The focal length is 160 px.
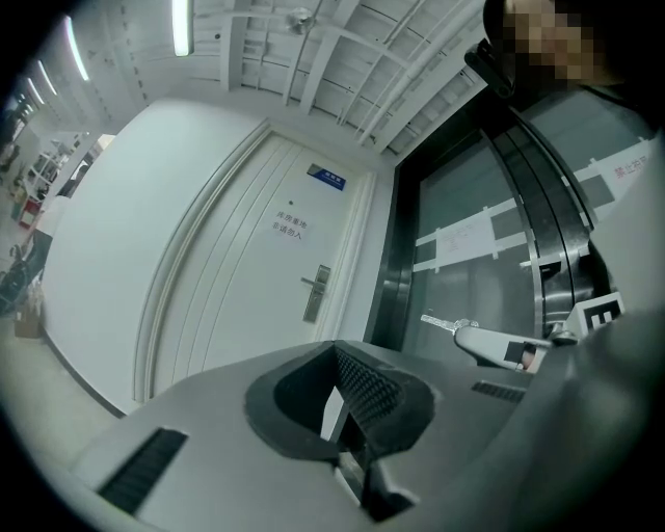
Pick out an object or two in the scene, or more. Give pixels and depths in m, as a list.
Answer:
- lock [317,293]: 0.890 m

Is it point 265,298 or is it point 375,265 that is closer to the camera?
point 265,298

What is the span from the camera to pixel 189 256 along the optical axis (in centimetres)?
68.0

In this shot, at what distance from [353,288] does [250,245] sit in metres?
0.65

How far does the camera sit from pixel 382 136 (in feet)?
4.07

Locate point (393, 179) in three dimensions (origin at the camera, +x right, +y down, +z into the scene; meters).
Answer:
(0.553, -0.813, 1.317)

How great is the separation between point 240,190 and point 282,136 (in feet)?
1.99

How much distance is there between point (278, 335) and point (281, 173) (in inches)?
40.59

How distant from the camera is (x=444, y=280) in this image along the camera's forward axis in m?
0.71

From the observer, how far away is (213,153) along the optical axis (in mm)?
761

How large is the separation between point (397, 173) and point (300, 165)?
88.4 cm

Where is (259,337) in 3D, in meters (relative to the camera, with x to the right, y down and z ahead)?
(-0.396, 0.378, 0.741)

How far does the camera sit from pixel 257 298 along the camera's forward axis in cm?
77.7

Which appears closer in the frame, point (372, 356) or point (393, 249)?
point (372, 356)

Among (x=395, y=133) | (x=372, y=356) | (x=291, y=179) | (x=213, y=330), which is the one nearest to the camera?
(x=372, y=356)

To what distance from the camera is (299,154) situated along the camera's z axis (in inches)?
40.90

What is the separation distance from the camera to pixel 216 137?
78.2 cm

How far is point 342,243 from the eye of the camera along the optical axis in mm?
1015
